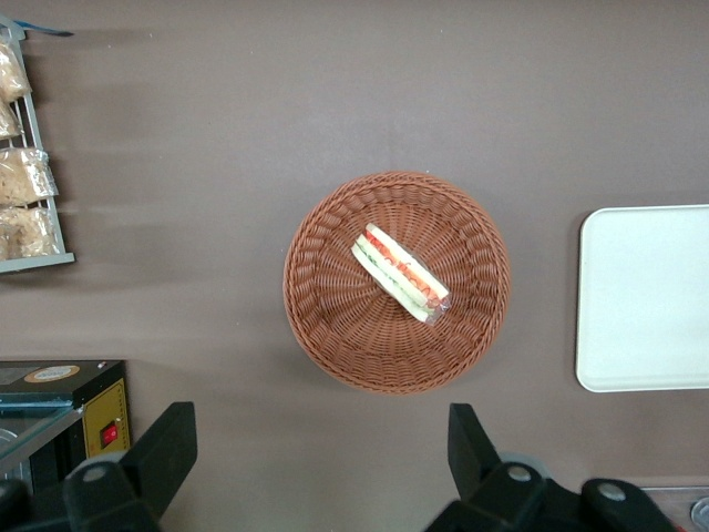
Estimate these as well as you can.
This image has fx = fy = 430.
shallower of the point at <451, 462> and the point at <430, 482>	point at <451, 462>
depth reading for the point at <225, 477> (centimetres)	65.2
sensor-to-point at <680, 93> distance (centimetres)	57.4
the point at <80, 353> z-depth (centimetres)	62.7
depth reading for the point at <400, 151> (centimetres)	58.6
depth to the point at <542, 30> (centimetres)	56.5
